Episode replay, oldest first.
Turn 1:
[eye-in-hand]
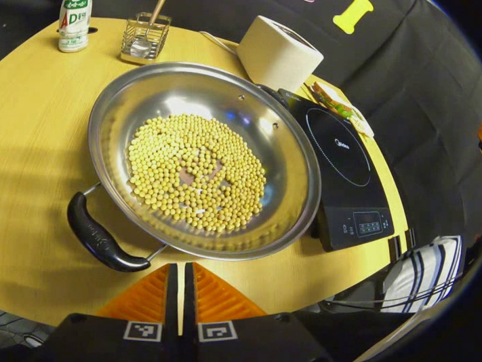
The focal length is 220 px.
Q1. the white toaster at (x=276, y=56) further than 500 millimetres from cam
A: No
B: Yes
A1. A

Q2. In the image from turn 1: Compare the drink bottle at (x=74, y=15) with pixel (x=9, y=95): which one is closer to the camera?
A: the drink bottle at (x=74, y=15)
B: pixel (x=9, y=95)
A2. B

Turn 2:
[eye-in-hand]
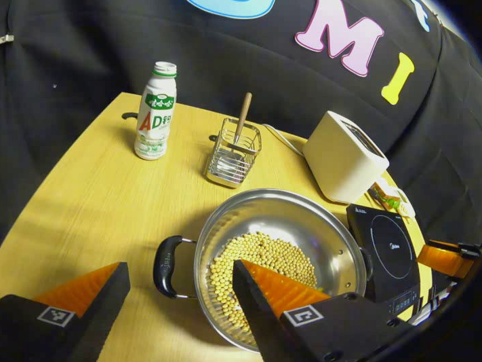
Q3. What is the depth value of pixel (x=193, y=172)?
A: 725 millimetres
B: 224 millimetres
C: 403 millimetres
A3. C

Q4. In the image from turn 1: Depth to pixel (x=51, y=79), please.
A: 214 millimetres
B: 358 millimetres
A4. A

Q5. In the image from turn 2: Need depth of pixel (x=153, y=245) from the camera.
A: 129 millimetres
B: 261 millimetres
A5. B

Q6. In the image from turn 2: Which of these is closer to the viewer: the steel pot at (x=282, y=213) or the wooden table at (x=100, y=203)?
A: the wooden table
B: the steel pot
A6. A

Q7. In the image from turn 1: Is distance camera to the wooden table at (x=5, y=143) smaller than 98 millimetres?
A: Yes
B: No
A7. B

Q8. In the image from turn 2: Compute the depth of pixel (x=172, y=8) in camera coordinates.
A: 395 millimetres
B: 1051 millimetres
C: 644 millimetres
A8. A

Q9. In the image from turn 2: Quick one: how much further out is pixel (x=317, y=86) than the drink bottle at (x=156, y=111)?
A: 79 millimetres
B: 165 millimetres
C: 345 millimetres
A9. C

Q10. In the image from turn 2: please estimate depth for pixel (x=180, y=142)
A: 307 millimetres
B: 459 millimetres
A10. B

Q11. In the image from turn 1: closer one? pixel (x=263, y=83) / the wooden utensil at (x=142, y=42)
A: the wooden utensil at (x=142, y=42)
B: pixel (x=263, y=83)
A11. A

